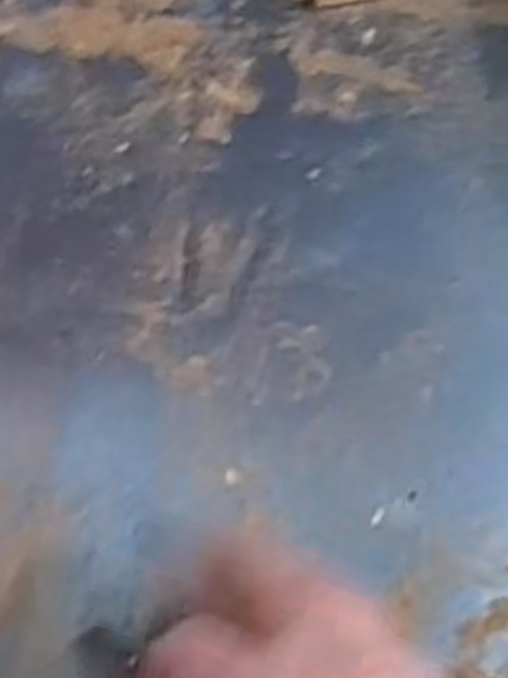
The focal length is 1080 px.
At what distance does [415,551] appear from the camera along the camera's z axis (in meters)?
0.605

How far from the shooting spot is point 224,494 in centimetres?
62.3

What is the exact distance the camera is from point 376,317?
662mm

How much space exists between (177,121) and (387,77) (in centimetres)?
14.9

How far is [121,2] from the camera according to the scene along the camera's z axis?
0.759m

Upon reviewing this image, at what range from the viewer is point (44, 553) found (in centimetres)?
61.7

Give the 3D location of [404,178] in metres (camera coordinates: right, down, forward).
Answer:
(0.098, -0.104, 0.697)

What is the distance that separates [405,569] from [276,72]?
0.334 meters

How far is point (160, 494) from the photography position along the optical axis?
624 millimetres

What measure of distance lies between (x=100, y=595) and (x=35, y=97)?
33.3 centimetres

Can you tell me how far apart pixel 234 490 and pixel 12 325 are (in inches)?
6.76

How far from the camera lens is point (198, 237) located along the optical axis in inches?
26.93

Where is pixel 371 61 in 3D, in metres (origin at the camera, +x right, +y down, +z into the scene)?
(0.082, -0.193, 0.732)

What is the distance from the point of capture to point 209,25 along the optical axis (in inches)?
29.40

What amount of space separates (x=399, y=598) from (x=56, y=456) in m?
0.205

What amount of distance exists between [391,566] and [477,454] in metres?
0.080

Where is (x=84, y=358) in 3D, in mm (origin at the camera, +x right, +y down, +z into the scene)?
(-103, 11, 661)

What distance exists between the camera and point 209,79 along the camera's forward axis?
2.388 ft
